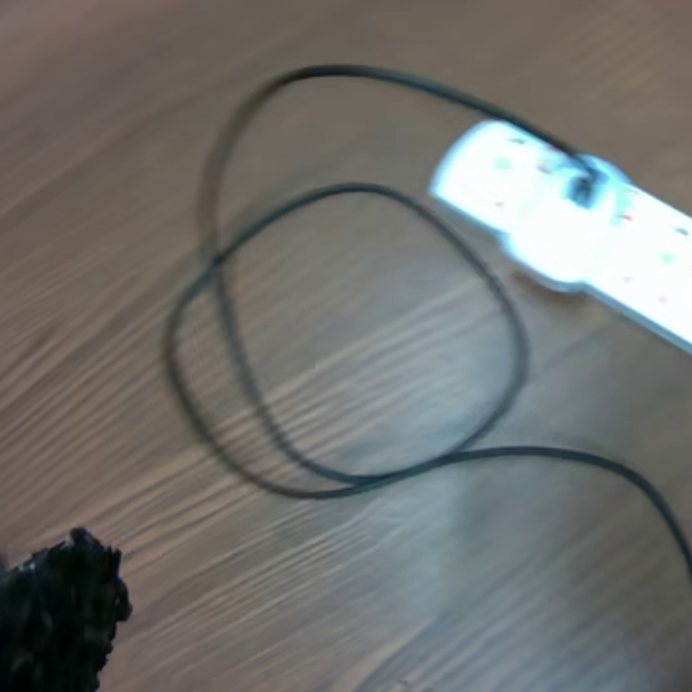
(1) How far do I need to slide sideways to line up with the white adapter @ (619,248), in meters?
Solution: 0.10 meters right.
(2) What is the projected distance from the fingertips to the white adapter @ (619,248) along the approach direction, in meters?
Solution: 0.27 meters.
